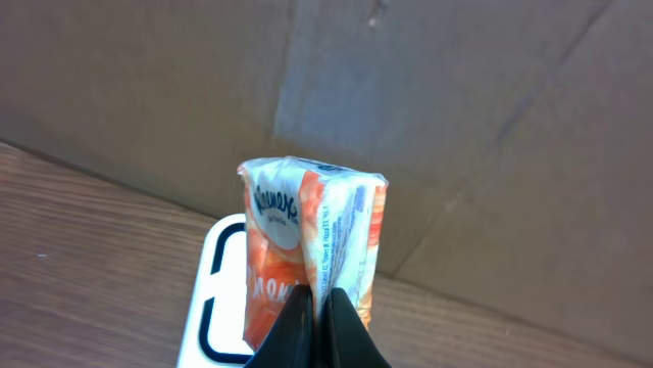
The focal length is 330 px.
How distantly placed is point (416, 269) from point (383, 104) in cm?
18.2

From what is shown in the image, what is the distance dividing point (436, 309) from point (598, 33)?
0.806 ft

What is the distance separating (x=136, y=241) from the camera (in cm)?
29.3

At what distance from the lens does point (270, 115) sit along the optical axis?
0.783ft

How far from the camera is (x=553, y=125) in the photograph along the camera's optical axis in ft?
0.635

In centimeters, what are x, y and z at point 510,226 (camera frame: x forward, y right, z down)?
(25.7, 14.6, 3.4)

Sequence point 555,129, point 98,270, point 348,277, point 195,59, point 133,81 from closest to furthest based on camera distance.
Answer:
point 348,277 < point 555,129 < point 195,59 < point 133,81 < point 98,270

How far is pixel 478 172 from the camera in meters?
0.229

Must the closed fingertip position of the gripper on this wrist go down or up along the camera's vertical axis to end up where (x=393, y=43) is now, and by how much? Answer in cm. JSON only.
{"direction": "up", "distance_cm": 11.2}

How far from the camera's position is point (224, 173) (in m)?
0.295

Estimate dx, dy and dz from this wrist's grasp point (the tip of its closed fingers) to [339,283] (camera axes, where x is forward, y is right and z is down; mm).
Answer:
(1, 5, -6)

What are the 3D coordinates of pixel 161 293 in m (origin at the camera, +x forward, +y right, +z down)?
(0.269, -0.132, 0.091)

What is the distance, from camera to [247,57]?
0.211 metres

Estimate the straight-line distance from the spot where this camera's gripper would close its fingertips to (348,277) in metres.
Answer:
0.011

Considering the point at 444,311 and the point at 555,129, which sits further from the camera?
the point at 444,311

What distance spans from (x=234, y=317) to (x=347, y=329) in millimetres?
156

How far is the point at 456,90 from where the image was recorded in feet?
0.633

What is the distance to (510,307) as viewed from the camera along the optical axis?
32.5 centimetres

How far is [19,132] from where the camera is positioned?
331 mm

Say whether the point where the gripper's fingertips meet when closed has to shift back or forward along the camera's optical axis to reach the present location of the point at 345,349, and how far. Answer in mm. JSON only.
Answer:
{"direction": "back", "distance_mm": 35}

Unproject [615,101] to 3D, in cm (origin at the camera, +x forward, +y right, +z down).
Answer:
(17.7, 15.7, -4.4)

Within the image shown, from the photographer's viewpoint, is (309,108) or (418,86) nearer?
(418,86)

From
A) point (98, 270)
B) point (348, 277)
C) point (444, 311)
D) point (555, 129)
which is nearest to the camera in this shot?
point (348, 277)

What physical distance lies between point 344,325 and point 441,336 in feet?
0.882

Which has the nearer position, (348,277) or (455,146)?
(348,277)

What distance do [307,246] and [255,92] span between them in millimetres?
165

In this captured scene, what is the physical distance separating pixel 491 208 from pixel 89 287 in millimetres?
319
